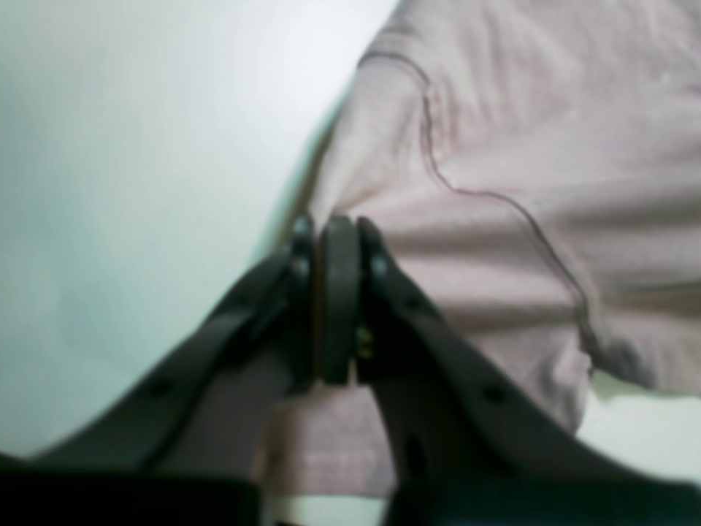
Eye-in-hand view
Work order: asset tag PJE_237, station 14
Need depth of pixel (316, 134) from the camera. 0.142 m.
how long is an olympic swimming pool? 50 metres
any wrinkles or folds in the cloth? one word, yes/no Yes
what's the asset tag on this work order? PJE_237
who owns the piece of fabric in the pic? Can't tell who owns it from the photo.
Estimate depth: the t-shirt near (568, 147). 0.174 m.
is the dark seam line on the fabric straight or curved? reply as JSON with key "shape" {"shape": "curved"}
